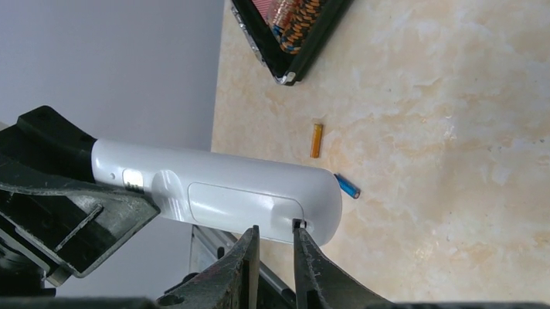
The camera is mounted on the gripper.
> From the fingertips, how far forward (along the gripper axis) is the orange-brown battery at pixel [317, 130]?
248 mm
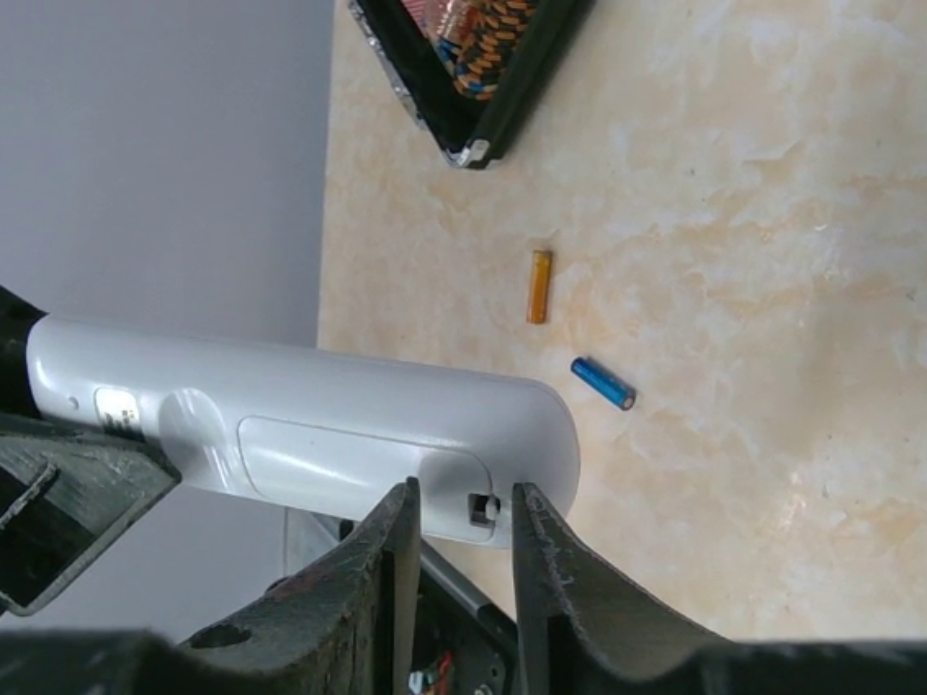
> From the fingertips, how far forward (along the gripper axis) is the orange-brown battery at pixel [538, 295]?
237 mm
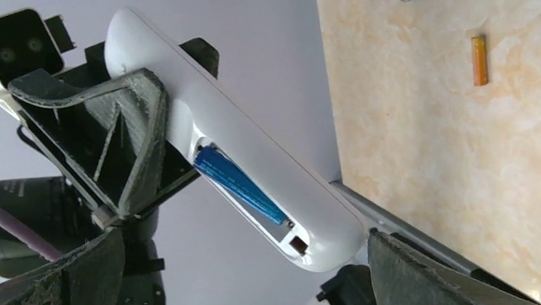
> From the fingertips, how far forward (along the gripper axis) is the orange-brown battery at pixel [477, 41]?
239 mm
